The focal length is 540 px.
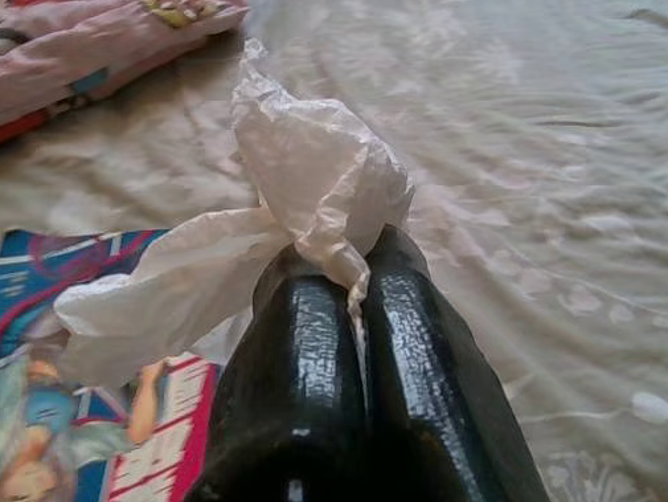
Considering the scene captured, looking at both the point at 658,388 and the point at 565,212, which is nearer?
the point at 658,388

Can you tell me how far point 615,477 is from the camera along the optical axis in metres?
0.259

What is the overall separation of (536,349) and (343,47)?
331mm

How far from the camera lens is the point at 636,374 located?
0.290m

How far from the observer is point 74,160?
392 mm

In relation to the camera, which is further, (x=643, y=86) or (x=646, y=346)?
(x=643, y=86)

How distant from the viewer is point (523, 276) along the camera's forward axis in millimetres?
333

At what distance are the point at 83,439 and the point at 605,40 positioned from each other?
54.1cm

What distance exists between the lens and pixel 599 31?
20.08 inches

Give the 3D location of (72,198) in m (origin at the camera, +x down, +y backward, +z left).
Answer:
(-0.038, -0.372, 0.186)

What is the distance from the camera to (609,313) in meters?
0.315

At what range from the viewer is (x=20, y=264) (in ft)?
1.062

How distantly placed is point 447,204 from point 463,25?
245 millimetres

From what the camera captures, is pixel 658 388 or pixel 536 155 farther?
pixel 536 155

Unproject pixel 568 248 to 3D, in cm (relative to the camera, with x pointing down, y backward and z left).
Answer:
(-0.2, -34.7, -15.4)

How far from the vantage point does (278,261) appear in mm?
76

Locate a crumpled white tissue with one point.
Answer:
[306, 170]

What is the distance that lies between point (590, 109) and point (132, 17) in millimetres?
382

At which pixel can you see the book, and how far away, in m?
(41, 461), 0.254 m
